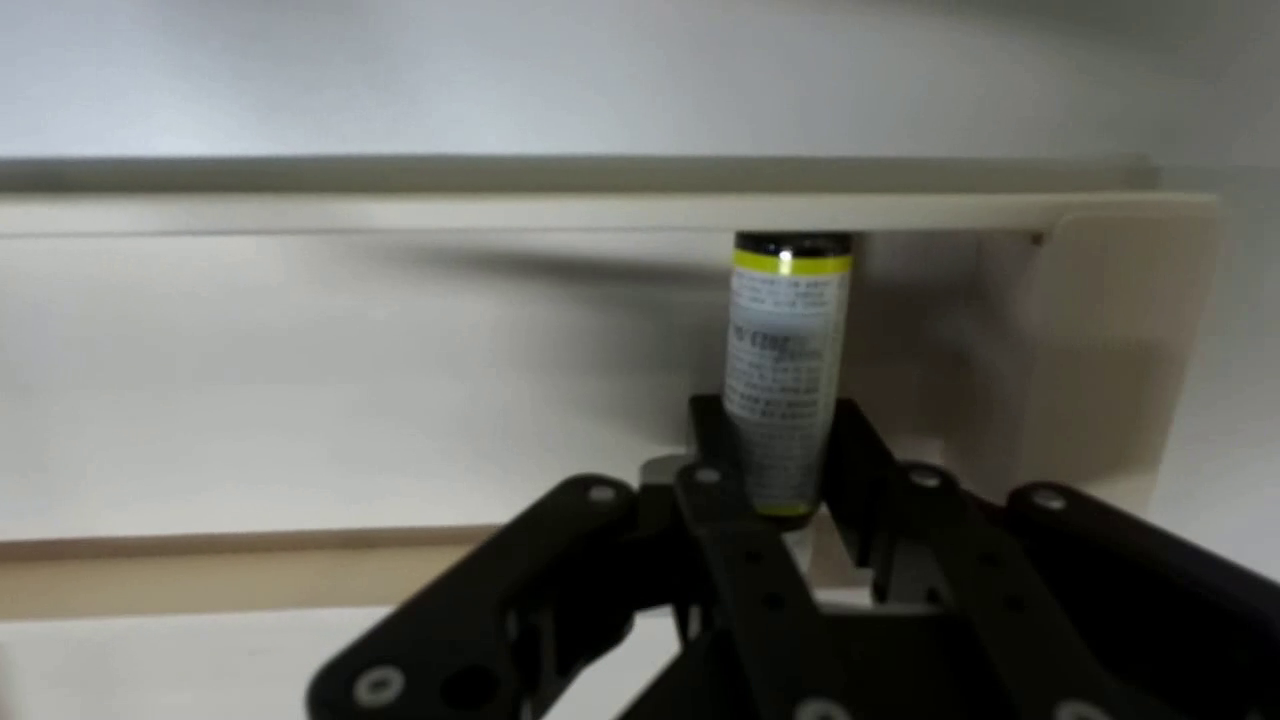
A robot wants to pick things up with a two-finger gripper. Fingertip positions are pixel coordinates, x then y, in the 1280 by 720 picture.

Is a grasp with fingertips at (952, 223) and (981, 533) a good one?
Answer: No

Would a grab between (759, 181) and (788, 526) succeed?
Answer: No

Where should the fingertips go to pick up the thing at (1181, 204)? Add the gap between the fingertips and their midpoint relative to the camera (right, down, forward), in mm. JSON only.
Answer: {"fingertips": [[968, 500], [1031, 133]], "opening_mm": 89, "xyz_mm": [82, -7, 172]}

